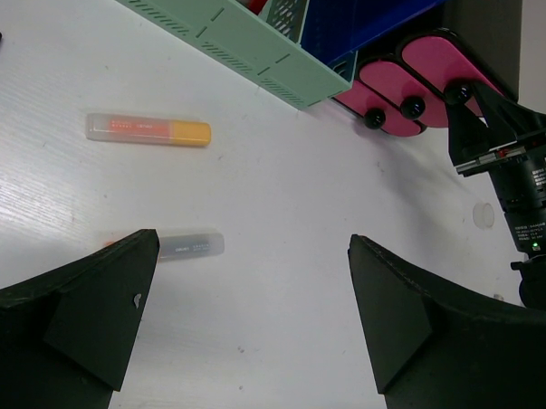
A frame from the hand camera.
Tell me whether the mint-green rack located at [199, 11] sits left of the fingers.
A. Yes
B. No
A. Yes
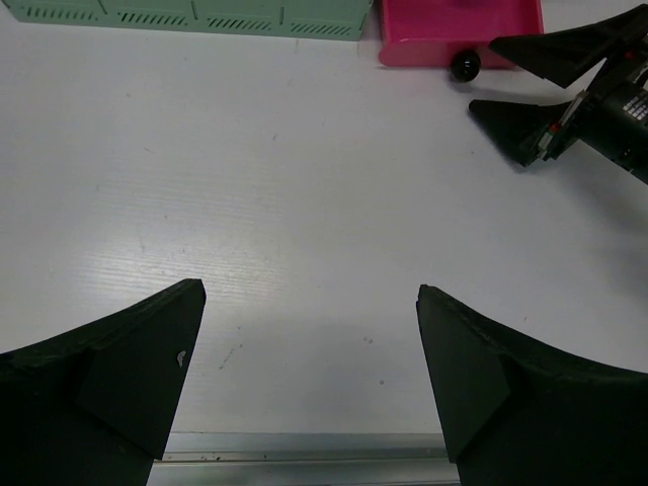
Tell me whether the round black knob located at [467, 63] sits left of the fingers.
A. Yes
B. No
B. No
